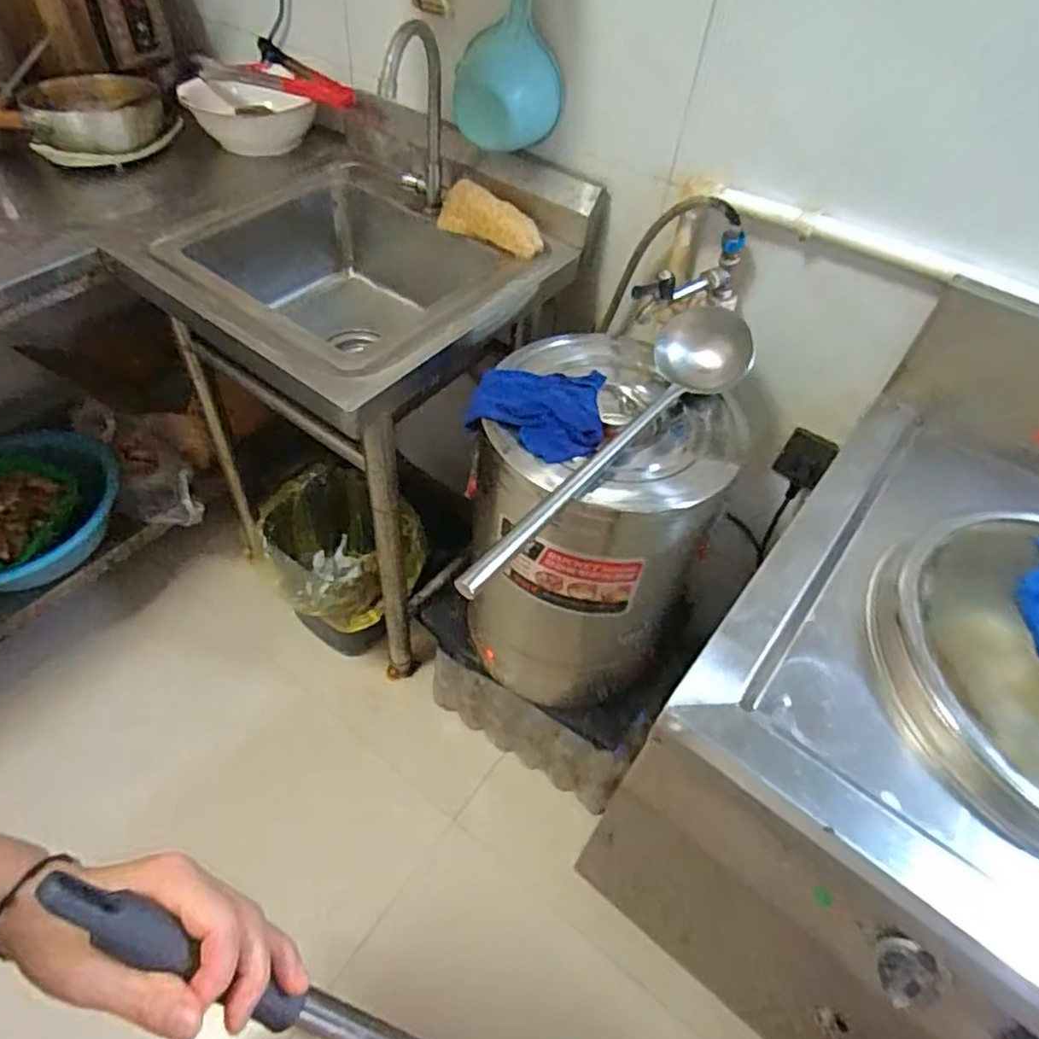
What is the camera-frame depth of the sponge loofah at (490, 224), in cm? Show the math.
Edge pixels: (442, 201), (543, 240)
Real span parallel to the image plane ≈ 15.8 cm
Span in the image = √((543 − 442)² + (240 − 201)²) = 108 px
Focal length ≈ 680 px
Distance = focal length × real span / span in the image = 680 × 15.8 / 108 = 99.5 cm
